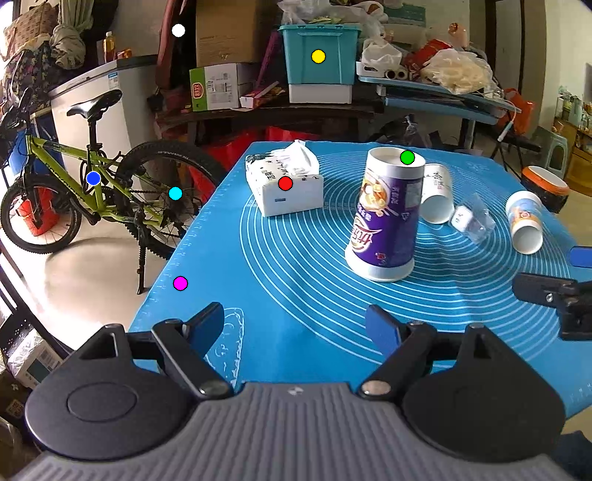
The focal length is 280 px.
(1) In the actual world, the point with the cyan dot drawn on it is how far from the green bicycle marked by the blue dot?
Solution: ~34.4 cm
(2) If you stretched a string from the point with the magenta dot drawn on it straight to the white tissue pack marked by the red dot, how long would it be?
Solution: ~19.2 cm
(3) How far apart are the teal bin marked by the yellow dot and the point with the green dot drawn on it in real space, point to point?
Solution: ~100.2 cm
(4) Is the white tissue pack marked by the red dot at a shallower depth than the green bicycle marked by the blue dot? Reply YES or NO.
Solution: YES
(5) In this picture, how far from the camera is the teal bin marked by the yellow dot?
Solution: ~96.7 cm
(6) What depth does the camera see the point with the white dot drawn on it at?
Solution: ~94.7 cm
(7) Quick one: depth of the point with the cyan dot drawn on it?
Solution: ~85.7 cm
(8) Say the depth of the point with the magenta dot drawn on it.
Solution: ~29.6 cm
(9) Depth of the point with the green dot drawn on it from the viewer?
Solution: ~25.0 cm
